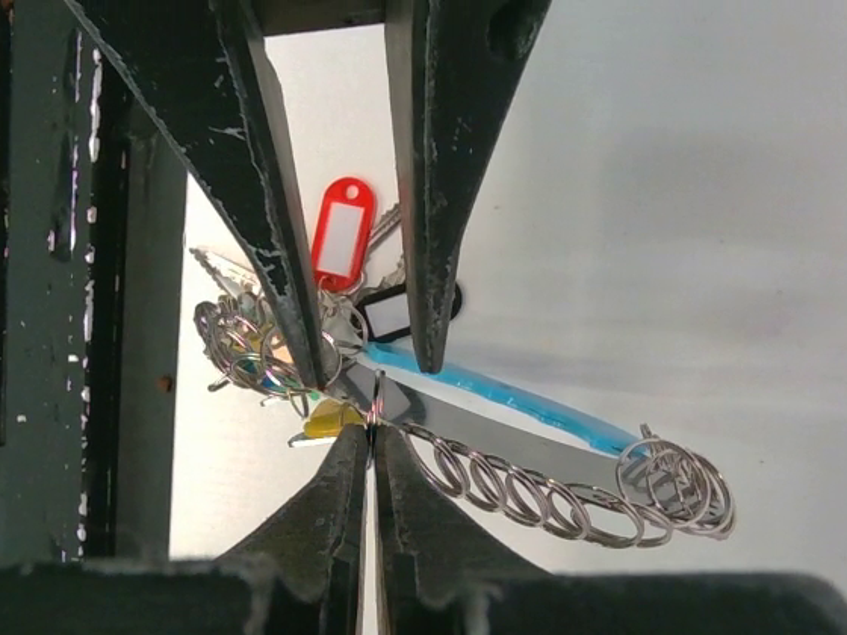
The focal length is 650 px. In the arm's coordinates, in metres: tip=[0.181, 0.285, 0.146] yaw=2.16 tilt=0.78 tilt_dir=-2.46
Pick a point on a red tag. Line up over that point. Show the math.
Red tag: pixel (338, 253)
Going straight down, the gripper lands at: (401, 367)
Gap right in the picture ≈ -0.027 m
Gap up in the picture ≈ 0.049 m
Picture right, in the arm's axes = (cos(yaw), sin(yaw)) = (cos(2.16), sin(2.16)) = (-0.556, 0.831)
Picture up, in the arm's axes = (-sin(yaw), cos(yaw)) = (-0.831, -0.556)
Move = gap right × picture right + gap up × picture up = -0.027 × (-0.556, 0.831) + 0.049 × (-0.831, -0.556) = (-0.026, -0.050) m
New position = tip + move = (0.181, 0.285) + (-0.026, -0.050) = (0.155, 0.235) m
Distance to move = √((-0.026)² + (-0.050)²) = 0.056 m
Lined up before moving (within 0.02 m)? 0.056 ≥ 0.02, so no
